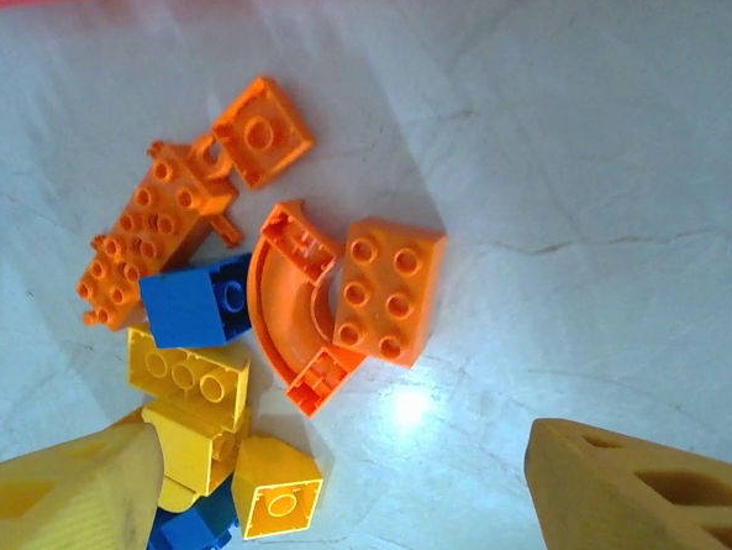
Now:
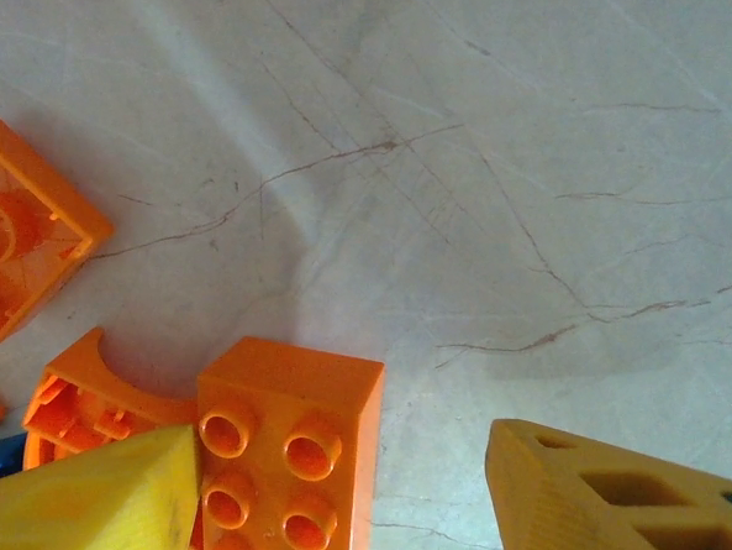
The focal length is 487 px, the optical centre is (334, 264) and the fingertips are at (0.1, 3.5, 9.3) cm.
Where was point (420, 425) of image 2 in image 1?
[463, 292]
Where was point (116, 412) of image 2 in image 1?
[303, 234]
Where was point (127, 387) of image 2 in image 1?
[311, 224]
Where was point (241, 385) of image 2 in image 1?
[372, 228]
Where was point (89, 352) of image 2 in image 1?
[296, 205]
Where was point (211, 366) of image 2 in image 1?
[355, 222]
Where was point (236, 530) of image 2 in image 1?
[359, 311]
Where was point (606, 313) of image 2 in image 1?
[593, 237]
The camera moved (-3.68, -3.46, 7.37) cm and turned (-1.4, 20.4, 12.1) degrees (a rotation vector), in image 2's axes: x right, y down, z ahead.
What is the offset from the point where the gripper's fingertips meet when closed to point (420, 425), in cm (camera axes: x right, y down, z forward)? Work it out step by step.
In image 1: (463, 292)
Lens distortion: small
Without the rotation = (463, 292) rotated by (1.4, -20.4, -12.1) degrees = (289, 271)
Parallax in y = 271 - 425 = -154 px
Pixels from centre = 271 - 264 = 7 px
Depth = (focal length · move down - pixels from centre · move ahead) / parallax = (487 · (-3.46) - 7 · 7.37) / (-154) = (-1685.02 - 51.59) / (-154) = -1736.61 / (-154) = 11.3 cm
Right of the camera = (x - centre x) · depth / focal length = (420 - 334) · 11.3 / 487 = 2.0 cm
Down from the camera = (y - centre y) · depth / focal length = (425 - 264) · 11.3 / 487 = 3.7 cm
From the fingertips = (right, down, depth) - fingertips = (2.0, 3.7, 11.3) - (0.1, 3.5, 9.3) = (1.9, 0.2, 2.0) cm
If I closed now, would that point be between the fingertips? no
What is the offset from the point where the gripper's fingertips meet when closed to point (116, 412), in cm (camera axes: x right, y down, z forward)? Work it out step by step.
In image 1: (303, 234)
Lens distortion: small
Without the rotation = (303, 234) rotated by (1.4, -20.4, -12.1) degrees = (110, 246)
Parallax in y = 246 - 412 = -166 px
Pixels from centre = 246 - 264 = -18 px
Depth = (focal length · move down - pixels from centre · move ahead) / parallax = (487 · (-3.46) - (-18) · 7.37) / (-166) = (-1685.02 - (-132.66)) / (-166) = -1552.36 / (-166) = 9.4 cm
Right of the camera = (x - centre x) · depth / focal length = (116 - 334) · 9.4 / 487 = -4.2 cm
Down from the camera = (y - centre y) · depth / focal length = (412 - 264) · 9.4 / 487 = 2.9 cm
From the fingertips = (right, down, depth) - fingertips = (-4.2, 2.9, 9.4) - (0.1, 3.5, 9.3) = (-4.3, -0.6, 0.1) cm
If I closed now, would that point be between the fingertips? maybe
